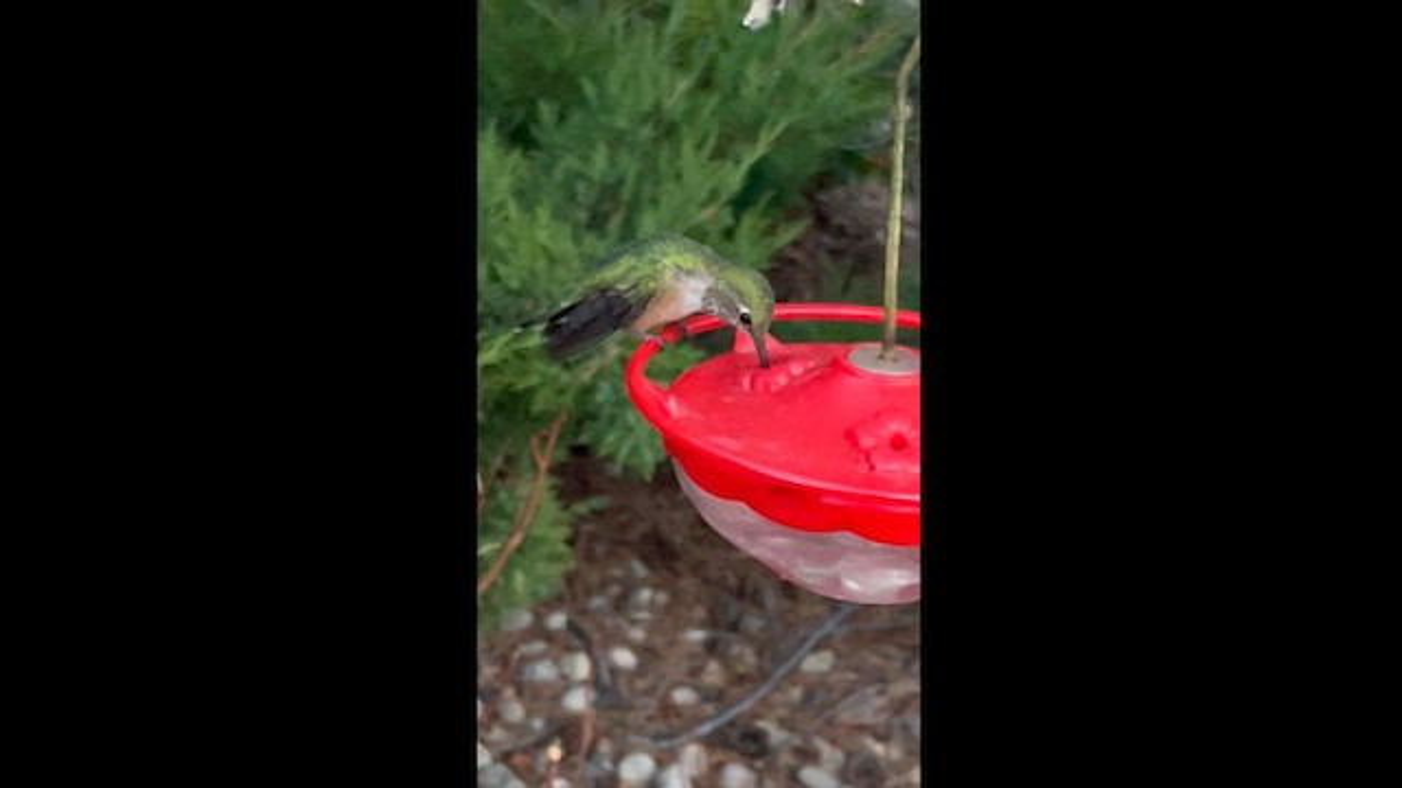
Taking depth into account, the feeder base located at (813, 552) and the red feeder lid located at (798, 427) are 5.8 centimetres apart.
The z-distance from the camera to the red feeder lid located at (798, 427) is 77.8 centimetres.
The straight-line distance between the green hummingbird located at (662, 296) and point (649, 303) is 0.5 centimetres.
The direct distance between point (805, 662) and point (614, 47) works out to 29.4 centimetres.
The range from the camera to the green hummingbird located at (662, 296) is 79.3 centimetres.
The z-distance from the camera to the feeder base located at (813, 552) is 81.3 centimetres.
